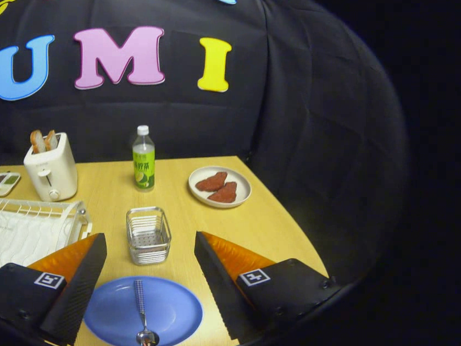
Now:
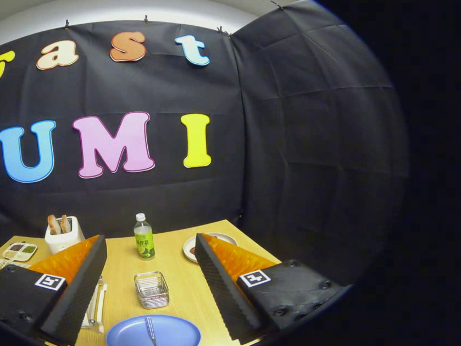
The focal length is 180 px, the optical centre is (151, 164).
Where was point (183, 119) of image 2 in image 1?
[203, 40]
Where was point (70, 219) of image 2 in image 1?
[59, 135]
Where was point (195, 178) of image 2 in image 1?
[208, 103]
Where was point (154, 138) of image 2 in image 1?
[166, 53]
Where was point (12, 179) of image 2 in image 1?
[0, 99]
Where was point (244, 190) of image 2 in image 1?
[256, 131]
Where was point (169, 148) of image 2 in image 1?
[183, 65]
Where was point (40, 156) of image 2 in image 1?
[33, 70]
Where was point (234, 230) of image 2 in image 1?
[244, 168]
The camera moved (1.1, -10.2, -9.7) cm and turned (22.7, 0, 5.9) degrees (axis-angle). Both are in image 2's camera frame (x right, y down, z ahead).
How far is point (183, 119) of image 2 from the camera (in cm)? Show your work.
Match in image 1: (203, 40)
Lens distortion: too large to triangulate
Depth ≈ 83.3 cm
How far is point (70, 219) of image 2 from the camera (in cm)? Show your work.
Match in image 1: (59, 135)
Lens distortion: too large to triangulate
Depth ≈ 62.6 cm
